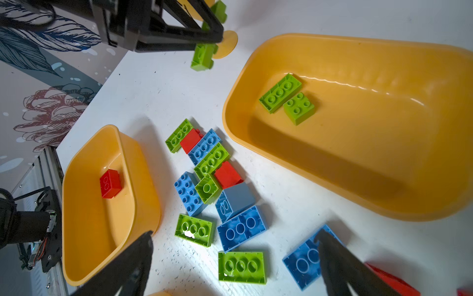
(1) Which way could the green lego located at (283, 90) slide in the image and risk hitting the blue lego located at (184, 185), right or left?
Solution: left
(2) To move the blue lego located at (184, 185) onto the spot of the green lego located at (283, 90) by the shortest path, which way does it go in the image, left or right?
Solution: right
